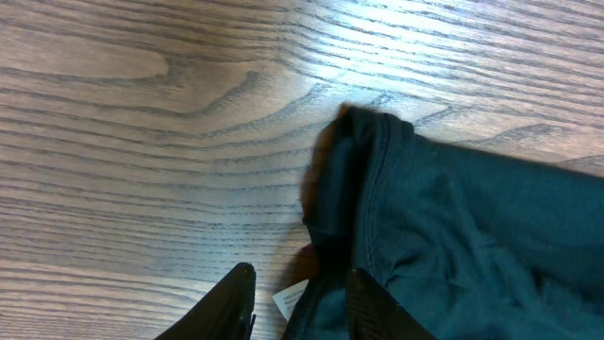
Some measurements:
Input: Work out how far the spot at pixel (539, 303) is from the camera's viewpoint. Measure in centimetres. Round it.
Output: 18 centimetres
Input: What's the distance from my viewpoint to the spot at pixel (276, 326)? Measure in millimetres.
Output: 194 millimetres
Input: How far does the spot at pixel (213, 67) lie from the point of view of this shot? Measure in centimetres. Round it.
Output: 14 centimetres
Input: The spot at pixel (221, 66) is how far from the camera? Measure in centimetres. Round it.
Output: 14 centimetres
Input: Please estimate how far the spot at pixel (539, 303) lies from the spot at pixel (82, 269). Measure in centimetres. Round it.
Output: 27 centimetres
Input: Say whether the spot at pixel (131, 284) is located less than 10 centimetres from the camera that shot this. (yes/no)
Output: No
